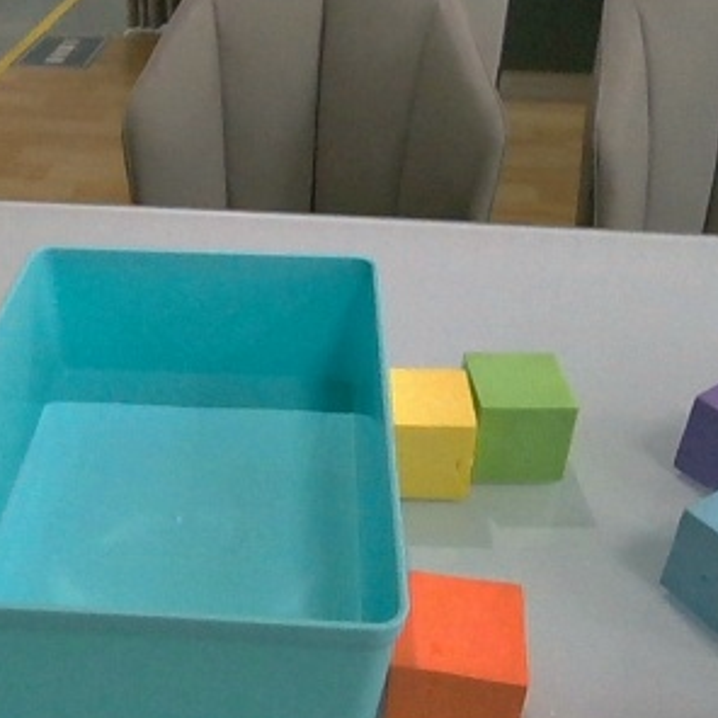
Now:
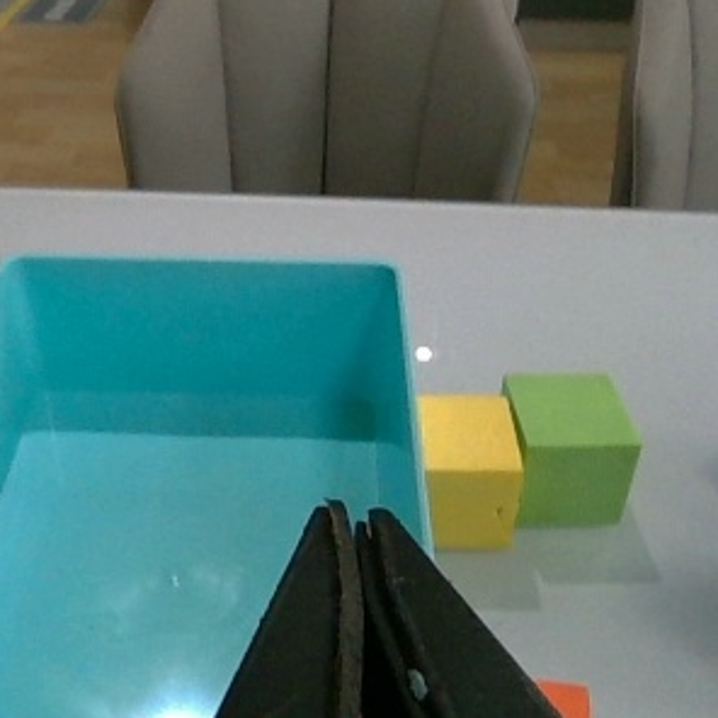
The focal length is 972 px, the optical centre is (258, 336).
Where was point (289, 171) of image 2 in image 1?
[281, 196]
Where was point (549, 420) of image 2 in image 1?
[501, 388]
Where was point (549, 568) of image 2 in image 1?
[501, 516]
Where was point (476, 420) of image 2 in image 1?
[438, 387]
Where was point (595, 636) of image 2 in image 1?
[538, 569]
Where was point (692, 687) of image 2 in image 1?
[618, 608]
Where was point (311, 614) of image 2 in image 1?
on the gripper
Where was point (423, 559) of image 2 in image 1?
on the gripper
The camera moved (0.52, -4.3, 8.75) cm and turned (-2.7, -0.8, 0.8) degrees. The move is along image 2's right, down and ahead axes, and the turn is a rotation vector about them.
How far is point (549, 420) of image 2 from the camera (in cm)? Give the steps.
Match in image 1: (501, 388)
Lens distortion: small
With the camera's turn undone = (501, 388) rotated by (2.7, 0.8, -0.8) degrees = (516, 339)
Shift in y = 339 - 420 = -81 px
Pixels from centre = 339 - 336 = 3 px
Depth = (focal length · move down - pixels from centre · move ahead) / shift = (972 · (-4.3) - 3 · 8.75) / (-81) = (-4179.6 - 26.25) / (-81) = -4205.85 / (-81) = 51.9 cm
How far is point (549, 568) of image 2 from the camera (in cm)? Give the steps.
Match in image 1: (501, 516)
Lens distortion: small
With the camera's turn undone = (501, 516) rotated by (2.7, 0.8, -0.8) degrees = (516, 466)
Shift in y = 466 - 568 = -102 px
Pixels from centre = 466 - 336 = 130 px
Depth = (focal length · move down - pixels from centre · move ahead) / shift = (972 · (-4.3) - 130 · 8.75) / (-102) = (-4179.6 - 1137.5) / (-102) = -5317.1 / (-102) = 52.1 cm
